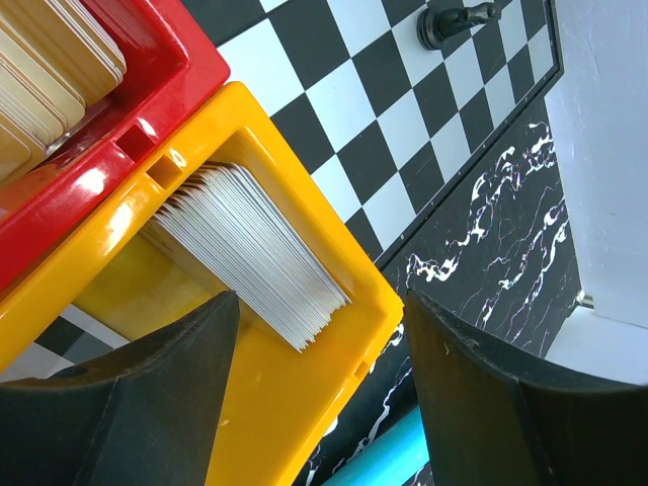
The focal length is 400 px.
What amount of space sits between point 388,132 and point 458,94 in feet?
0.239

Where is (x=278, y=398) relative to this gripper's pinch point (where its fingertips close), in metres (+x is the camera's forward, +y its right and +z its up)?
(0.019, -0.018, -0.044)

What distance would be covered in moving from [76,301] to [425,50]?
23.6cm

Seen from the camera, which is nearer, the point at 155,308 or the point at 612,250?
the point at 155,308

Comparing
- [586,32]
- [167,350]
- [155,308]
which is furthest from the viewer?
[586,32]

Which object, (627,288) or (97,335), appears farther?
(627,288)

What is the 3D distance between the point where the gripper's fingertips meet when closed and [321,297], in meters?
0.022

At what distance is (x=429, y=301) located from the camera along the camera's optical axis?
12.9 centimetres

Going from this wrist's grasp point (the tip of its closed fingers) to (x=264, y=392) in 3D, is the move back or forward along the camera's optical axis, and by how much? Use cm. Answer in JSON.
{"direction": "forward", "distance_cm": 2.4}

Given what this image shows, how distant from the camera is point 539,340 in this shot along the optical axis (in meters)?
0.468

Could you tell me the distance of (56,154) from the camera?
0.127 meters

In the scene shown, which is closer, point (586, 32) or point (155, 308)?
point (155, 308)

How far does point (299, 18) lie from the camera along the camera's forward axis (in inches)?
7.36

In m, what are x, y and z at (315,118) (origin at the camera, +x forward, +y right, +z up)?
(0.204, -0.005, 0.066)

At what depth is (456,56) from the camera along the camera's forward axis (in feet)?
0.864

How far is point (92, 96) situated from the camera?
124mm

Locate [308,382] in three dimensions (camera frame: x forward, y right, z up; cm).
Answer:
(16.6, -0.7, -5.7)

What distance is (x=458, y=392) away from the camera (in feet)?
0.299

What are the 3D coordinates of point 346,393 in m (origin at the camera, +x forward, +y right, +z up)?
(0.161, 0.009, -0.059)

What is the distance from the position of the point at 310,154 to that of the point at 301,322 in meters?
0.087

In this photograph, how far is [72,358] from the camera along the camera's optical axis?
0.174 m

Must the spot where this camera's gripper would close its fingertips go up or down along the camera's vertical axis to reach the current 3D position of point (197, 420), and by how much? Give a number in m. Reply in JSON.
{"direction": "down", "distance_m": 0.026}

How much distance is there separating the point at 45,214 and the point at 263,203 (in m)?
0.067

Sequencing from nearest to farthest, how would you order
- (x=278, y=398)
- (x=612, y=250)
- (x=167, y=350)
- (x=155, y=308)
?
(x=167, y=350) → (x=278, y=398) → (x=155, y=308) → (x=612, y=250)

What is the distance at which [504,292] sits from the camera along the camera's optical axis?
15.50 inches

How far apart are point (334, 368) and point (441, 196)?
167mm

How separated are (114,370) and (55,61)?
9.9cm
